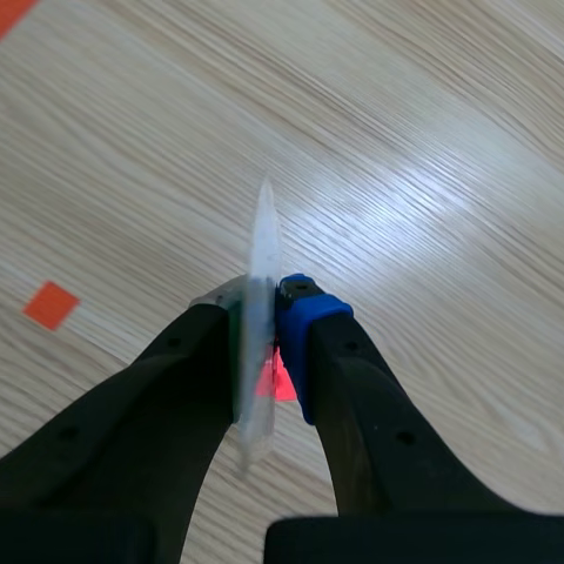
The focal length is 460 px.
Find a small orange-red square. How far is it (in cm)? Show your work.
Position in the image: (52, 302)
Edges: (37, 321), (64, 290)
Size in the image = sqrt((64 - 37)**2 + (321 - 290)**2) = 41 px
True size ~ 2.0 cm
Distance = focal length * true size / size in the image = 460 * 2.0 / 41 = 22.4 cm
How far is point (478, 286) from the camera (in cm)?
29.6
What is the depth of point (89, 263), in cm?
24.2
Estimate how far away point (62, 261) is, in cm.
23.9
